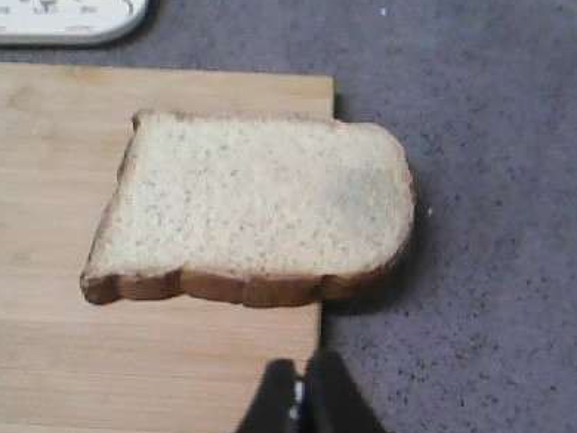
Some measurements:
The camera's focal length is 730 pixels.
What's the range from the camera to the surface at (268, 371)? 0.108 m
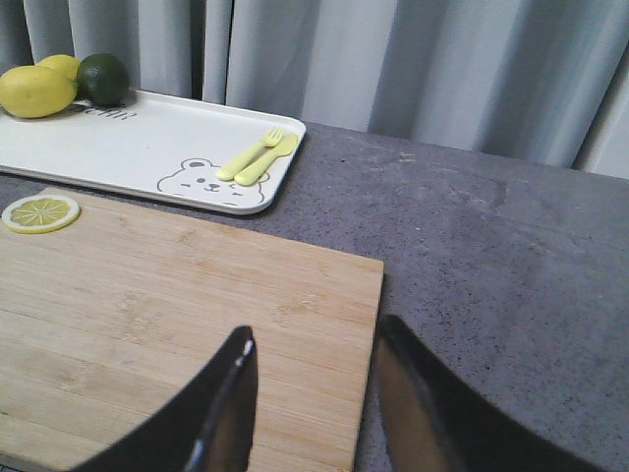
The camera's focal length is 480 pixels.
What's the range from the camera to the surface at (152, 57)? 0.744 m
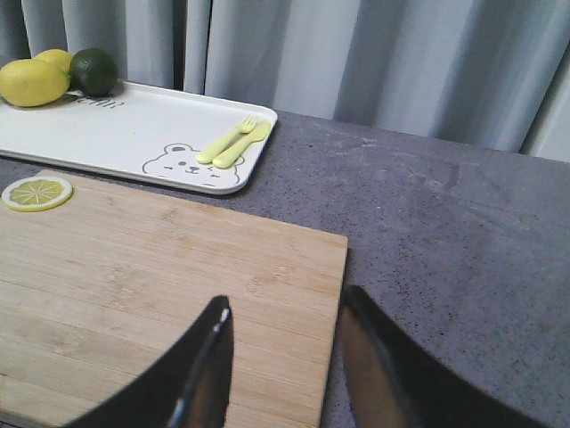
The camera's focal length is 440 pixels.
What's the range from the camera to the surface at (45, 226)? 0.388 m
